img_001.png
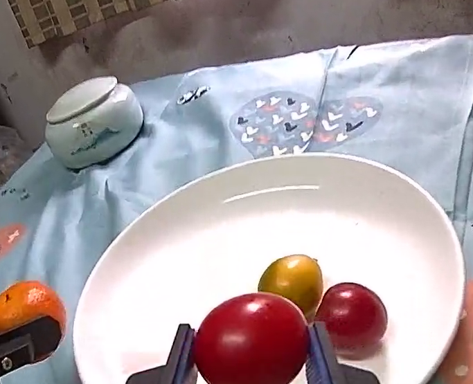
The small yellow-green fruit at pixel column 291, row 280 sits 0.238 m from the camera.
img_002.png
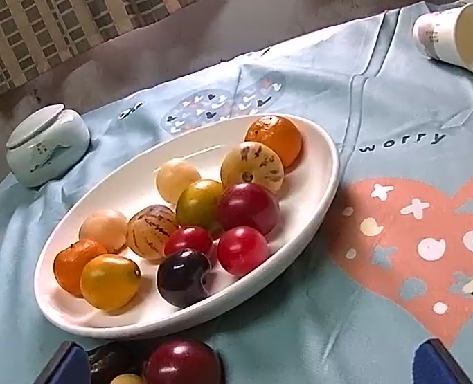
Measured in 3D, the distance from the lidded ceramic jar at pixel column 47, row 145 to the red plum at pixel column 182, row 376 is 0.472 m.
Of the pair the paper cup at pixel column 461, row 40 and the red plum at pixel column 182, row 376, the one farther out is the paper cup.
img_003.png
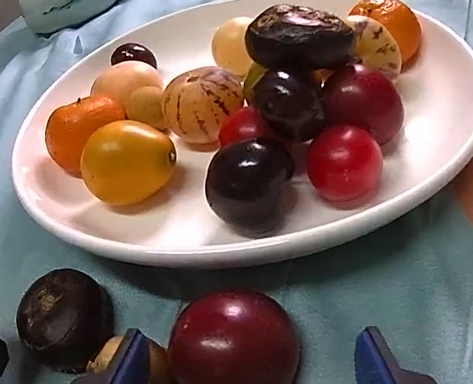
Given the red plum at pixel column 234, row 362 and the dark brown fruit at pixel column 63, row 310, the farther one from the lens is the dark brown fruit.
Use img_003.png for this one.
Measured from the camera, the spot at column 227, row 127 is 0.186 m away.
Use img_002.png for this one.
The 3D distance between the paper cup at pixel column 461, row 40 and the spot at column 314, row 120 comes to 0.172 m.
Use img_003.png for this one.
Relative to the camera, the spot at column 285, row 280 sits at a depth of 0.155 m.
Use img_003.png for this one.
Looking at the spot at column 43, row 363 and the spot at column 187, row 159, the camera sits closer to the spot at column 43, row 363.
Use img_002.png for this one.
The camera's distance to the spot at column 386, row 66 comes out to 0.454 m.
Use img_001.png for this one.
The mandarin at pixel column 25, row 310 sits 0.186 m from the camera.
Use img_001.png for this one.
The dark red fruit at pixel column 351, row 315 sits 0.206 m from the camera.
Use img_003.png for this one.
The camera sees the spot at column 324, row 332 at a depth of 0.137 m.
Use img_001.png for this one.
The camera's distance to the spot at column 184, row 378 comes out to 0.096 m.
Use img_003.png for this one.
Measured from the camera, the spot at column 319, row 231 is 0.127 m away.
